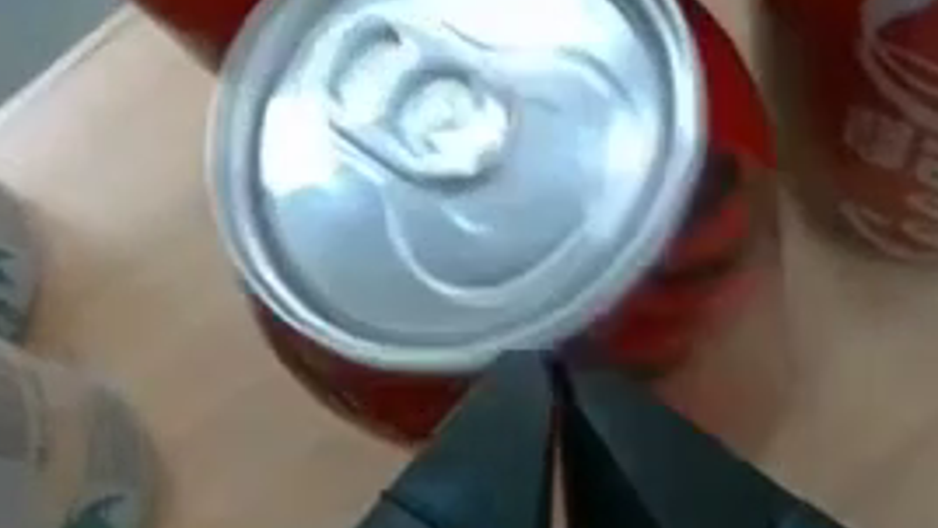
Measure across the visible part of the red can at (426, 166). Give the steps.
True size ≈ 6.1 cm
Endpoints: (211, 162), (770, 174)
Size in pixels = √((770 - 211)² + (174 - 162)²) = 559 px
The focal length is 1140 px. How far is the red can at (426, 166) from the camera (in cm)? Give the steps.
Distance = focal length · true size / size in pixels = 1140 · 6.1 / 559 = 12.4 cm
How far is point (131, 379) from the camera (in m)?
0.262
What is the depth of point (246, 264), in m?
0.120
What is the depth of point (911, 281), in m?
0.216
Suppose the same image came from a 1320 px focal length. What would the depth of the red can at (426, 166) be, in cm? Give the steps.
Distance = focal length · true size / size in pixels = 1320 · 6.1 / 559 = 14.4 cm
